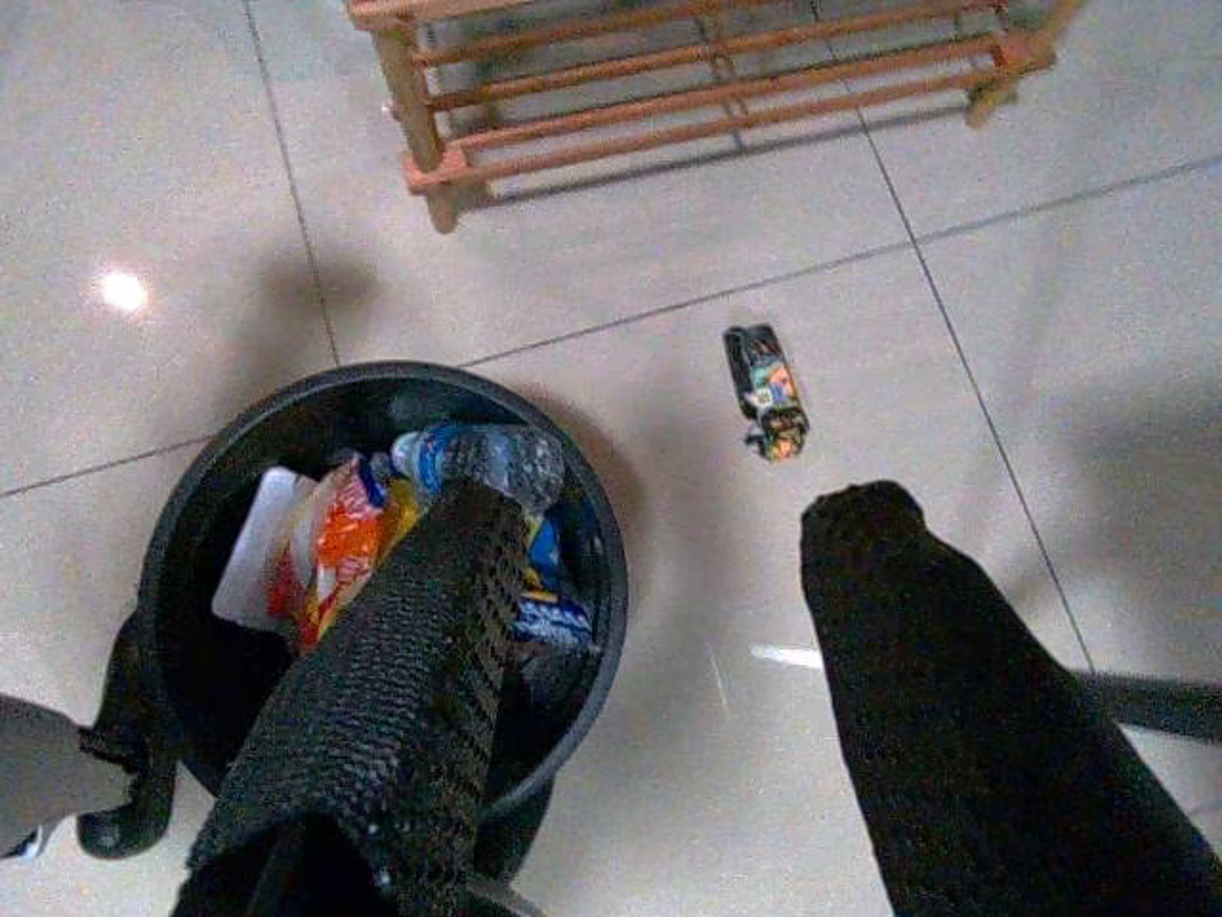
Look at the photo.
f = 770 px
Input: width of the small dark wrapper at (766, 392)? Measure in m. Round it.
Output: 0.05 m
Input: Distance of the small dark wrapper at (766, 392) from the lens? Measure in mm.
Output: 671 mm
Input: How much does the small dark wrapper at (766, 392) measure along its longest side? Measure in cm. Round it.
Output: 12 cm
